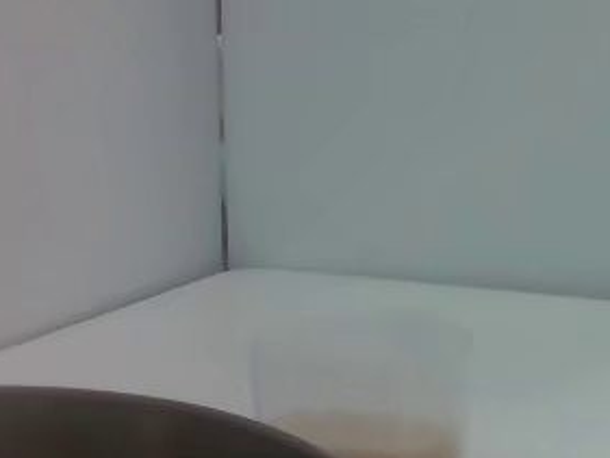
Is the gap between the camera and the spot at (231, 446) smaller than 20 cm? no
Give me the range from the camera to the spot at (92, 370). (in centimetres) It's 66.0 cm away.
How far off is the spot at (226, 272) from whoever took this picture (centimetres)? 87.9 cm or so.
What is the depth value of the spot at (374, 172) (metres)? The spot at (374, 172) sits about 0.833 m away.
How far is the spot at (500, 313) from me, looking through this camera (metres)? 0.746 m.
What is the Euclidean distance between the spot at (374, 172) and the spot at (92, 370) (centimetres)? ~25.0 cm
